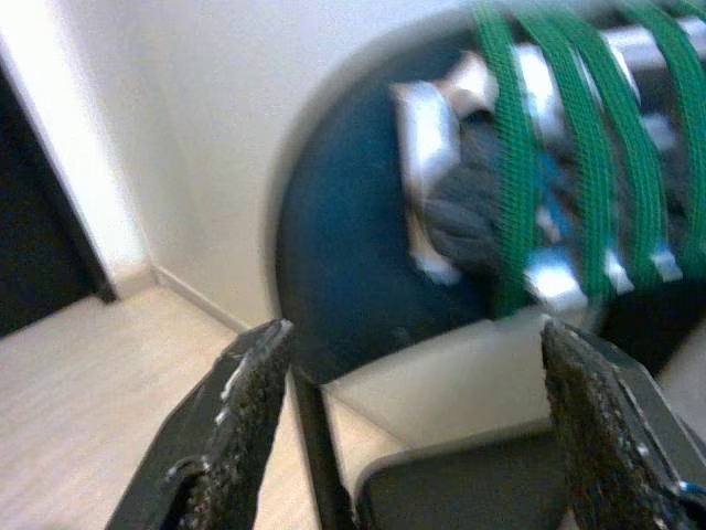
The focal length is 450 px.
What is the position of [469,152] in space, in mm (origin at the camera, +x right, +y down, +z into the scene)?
(50, -50, 203)

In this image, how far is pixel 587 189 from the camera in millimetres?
206

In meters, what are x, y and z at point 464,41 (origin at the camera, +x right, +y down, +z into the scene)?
(0.050, -0.105, 0.212)

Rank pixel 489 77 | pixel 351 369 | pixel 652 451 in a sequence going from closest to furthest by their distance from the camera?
pixel 652 451, pixel 489 77, pixel 351 369

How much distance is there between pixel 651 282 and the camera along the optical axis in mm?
233

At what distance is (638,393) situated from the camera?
74 millimetres

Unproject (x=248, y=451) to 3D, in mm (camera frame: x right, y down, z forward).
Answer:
(-19, 33, 79)

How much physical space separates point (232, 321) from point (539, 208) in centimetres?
93.0

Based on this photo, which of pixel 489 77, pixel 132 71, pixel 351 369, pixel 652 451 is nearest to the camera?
pixel 652 451

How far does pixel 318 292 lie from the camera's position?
0.772ft

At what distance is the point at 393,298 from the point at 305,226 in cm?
6.0

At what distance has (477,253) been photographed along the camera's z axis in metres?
0.212

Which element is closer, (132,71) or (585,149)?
(585,149)

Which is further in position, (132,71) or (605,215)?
(132,71)

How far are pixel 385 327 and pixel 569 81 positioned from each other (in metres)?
0.149

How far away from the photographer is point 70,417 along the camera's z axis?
34.97 inches

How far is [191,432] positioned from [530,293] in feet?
0.610

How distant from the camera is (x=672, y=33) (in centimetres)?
21.7

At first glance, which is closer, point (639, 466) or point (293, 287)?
point (639, 466)

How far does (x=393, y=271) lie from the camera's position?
0.235m

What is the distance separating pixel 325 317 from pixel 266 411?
14.9cm

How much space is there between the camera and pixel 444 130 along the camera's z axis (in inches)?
8.11

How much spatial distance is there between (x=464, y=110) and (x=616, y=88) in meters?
0.071
